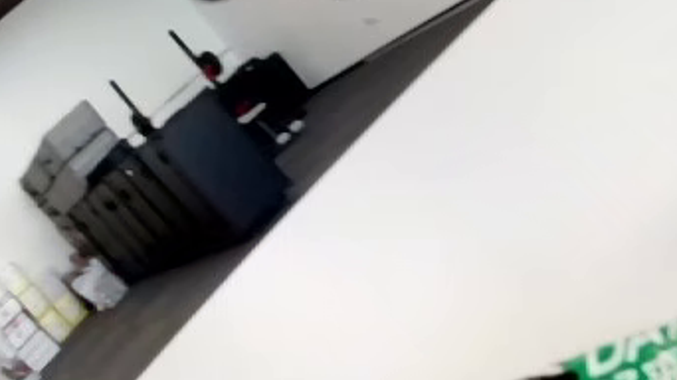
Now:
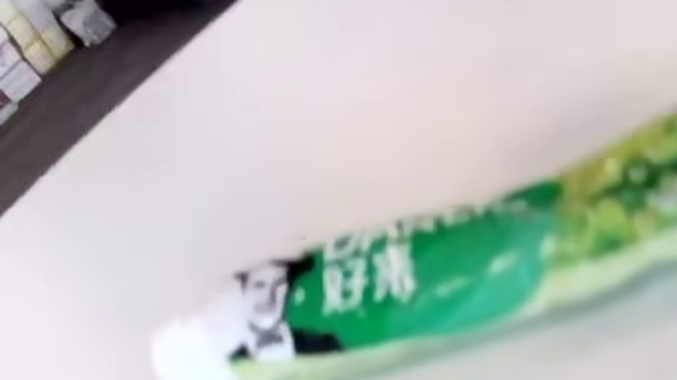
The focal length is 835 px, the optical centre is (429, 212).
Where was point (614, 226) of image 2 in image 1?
moved
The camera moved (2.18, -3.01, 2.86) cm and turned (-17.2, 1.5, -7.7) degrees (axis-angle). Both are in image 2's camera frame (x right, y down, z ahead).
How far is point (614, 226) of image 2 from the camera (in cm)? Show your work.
In image 1: it moved, so can't triangulate
Estimated depth: about 16.8 cm
